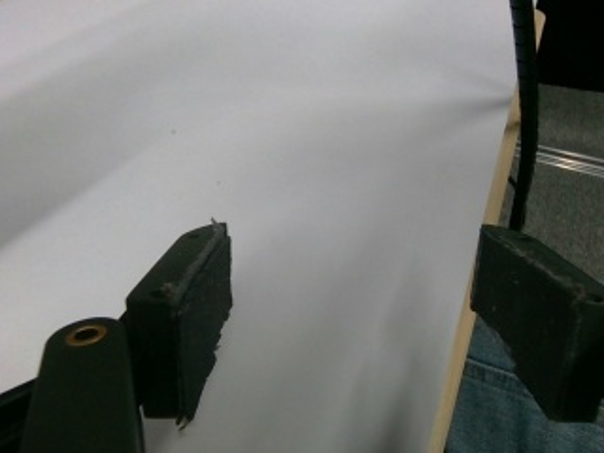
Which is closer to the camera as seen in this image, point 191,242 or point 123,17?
point 191,242

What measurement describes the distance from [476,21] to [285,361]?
1.102ft

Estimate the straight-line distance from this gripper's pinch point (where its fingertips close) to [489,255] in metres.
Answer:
0.035

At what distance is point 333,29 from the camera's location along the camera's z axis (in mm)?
345

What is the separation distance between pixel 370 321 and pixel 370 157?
10.1cm

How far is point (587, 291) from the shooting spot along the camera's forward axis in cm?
7.1

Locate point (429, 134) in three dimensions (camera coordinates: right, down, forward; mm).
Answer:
(74, -53, 234)

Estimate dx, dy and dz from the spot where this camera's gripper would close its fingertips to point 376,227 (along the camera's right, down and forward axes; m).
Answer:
(0.020, -0.007, 0.073)

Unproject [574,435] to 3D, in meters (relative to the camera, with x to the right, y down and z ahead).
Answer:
(0.144, 0.110, 0.209)

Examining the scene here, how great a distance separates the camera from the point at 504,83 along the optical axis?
0.269 metres

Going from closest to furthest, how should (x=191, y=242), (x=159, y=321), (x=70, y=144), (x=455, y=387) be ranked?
(x=159, y=321)
(x=191, y=242)
(x=455, y=387)
(x=70, y=144)

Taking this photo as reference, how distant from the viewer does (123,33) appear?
0.357 m

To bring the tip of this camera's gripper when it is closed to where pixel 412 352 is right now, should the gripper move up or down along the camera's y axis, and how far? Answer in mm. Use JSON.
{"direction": "down", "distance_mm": 37}

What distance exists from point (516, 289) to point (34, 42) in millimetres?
412

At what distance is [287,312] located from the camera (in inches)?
6.23

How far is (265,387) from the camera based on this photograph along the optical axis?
0.139 metres

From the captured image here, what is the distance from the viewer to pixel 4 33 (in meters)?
0.366

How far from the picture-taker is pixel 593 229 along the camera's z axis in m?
1.039

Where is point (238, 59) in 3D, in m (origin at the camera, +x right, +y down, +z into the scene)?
(-0.048, -0.127, 0.312)

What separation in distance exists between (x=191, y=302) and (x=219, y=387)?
7.6cm

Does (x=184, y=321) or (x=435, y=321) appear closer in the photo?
(x=184, y=321)

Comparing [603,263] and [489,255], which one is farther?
[603,263]

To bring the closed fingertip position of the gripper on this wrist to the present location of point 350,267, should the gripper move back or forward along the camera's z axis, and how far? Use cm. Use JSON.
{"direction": "forward", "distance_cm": 5.9}

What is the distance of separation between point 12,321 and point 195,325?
127 mm

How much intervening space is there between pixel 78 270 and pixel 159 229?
3.7cm

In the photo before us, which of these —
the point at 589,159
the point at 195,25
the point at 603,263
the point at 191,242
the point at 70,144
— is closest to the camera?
the point at 191,242

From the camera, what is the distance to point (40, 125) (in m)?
0.260
